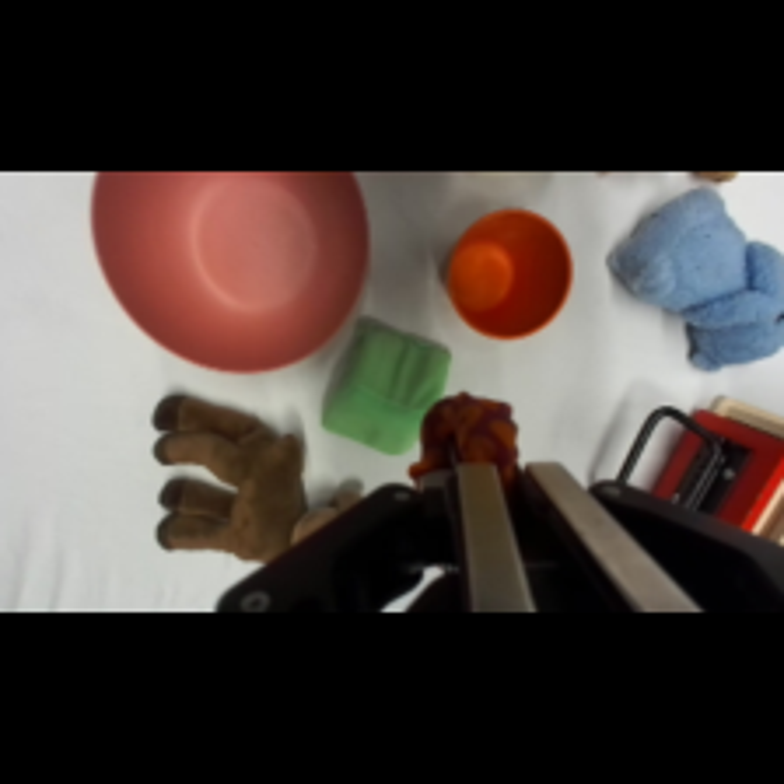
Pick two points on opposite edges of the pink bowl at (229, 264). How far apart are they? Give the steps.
Physical size: about 17.0 cm
Edges: (103, 271), (365, 271)
Apparent size = 365 - 103 = 262 px
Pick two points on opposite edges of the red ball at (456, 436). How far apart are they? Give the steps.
Physical size: about 3.2 cm
Edges: (420, 434), (514, 441)
Apparent size = sqrt((514 - 420)^2 + (441 - 434)^2) = 94 px
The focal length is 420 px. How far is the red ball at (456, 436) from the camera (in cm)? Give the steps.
Depth = focal length * physical size / apparent size = 420 * 3.2 / 94 = 14.3 cm
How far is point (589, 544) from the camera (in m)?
0.08
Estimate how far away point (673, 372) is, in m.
0.38
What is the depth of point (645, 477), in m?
0.40
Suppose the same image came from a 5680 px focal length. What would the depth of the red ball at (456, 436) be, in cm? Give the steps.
Depth = focal length * physical size / apparent size = 5680 * 3.2 / 94 = 193.4 cm
